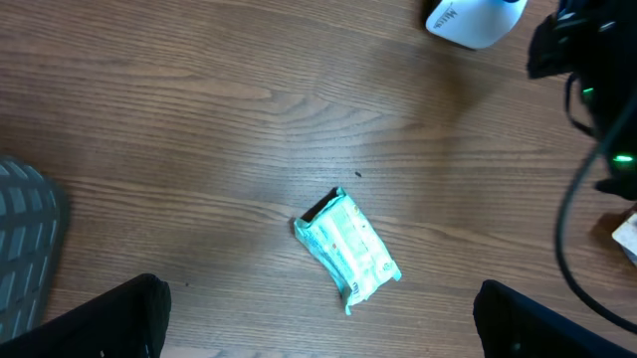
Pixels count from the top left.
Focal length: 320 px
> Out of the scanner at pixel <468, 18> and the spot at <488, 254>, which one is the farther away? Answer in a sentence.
Between the scanner at pixel <468, 18> and the spot at <488, 254>, the greater distance from the camera belongs to the spot at <488, 254>.
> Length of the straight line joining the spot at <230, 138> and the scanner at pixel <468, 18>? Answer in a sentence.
The distance of the spot at <230, 138> from the scanner at pixel <468, 18> is about 29.2 cm.
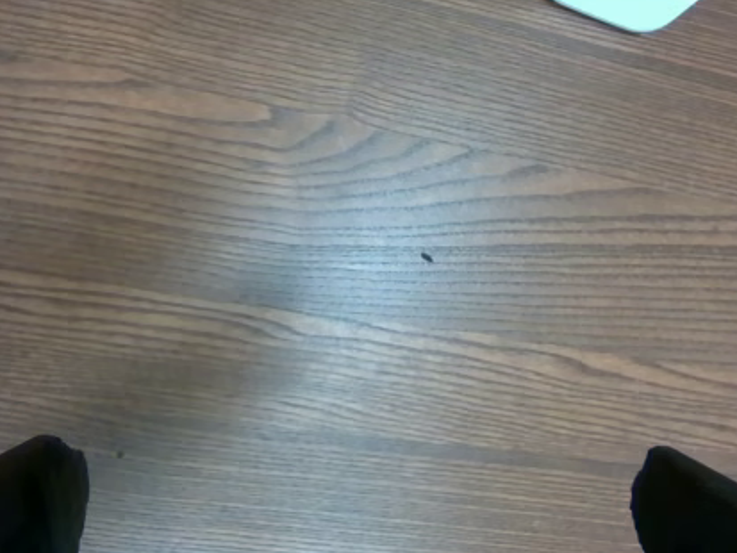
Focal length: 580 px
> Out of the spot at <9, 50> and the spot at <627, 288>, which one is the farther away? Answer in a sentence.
Between the spot at <9, 50> and the spot at <627, 288>, the greater distance from the camera belongs to the spot at <627, 288>.
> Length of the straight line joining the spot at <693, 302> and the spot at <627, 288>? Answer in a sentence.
The distance of the spot at <693, 302> from the spot at <627, 288> is about 5.5 cm.
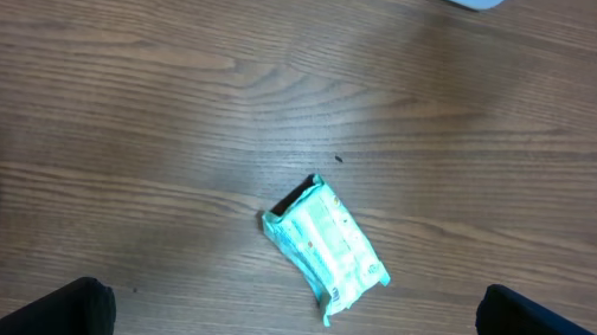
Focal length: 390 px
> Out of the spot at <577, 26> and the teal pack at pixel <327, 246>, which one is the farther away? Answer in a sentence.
Between the spot at <577, 26> and the teal pack at pixel <327, 246>, the greater distance from the camera belongs to the spot at <577, 26>.
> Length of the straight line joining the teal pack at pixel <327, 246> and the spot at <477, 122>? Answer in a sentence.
The distance of the teal pack at pixel <327, 246> from the spot at <477, 122> is about 21.2 cm.
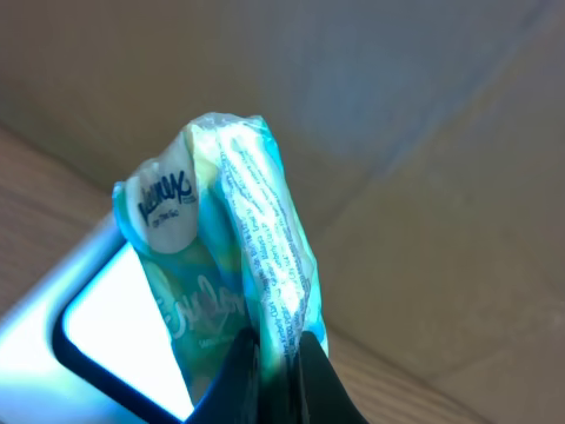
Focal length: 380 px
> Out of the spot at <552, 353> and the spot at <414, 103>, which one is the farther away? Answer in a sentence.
Between the spot at <552, 353> and the spot at <414, 103>, the greater distance from the camera belongs to the spot at <552, 353>.
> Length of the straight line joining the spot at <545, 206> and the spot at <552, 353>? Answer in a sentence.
The distance of the spot at <545, 206> from the spot at <552, 353> is about 12.1 cm.
